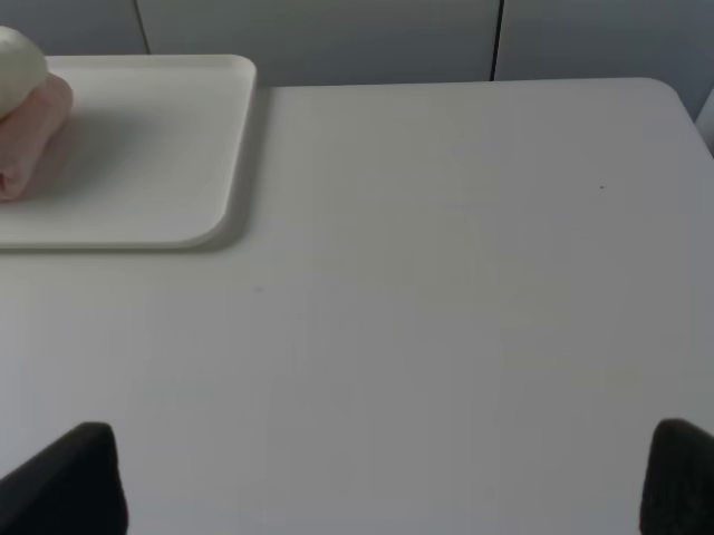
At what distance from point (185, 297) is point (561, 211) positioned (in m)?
0.291

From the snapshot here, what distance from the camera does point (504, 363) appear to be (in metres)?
0.436

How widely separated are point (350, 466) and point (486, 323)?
0.137 m

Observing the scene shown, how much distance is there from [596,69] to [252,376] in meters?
0.504

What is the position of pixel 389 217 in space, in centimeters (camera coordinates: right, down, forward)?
(2.4, -4.1, 52.6)

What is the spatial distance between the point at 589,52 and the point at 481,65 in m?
0.109

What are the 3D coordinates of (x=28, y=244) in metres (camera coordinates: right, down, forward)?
(-0.241, -0.019, 0.502)

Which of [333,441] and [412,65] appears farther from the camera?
[412,65]

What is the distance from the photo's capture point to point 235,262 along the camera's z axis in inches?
19.52

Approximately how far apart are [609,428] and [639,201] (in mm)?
210

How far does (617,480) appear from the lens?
38.5cm

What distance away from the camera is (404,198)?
541mm

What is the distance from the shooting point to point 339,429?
403 mm

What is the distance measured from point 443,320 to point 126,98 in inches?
15.32

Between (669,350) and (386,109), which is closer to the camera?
(669,350)

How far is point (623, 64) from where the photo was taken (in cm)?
70.7

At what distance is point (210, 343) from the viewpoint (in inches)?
17.54

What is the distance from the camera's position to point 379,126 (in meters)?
0.606

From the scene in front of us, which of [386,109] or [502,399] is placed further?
[386,109]

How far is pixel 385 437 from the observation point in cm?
40.2

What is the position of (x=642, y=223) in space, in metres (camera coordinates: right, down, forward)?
(0.215, -0.036, 0.520)
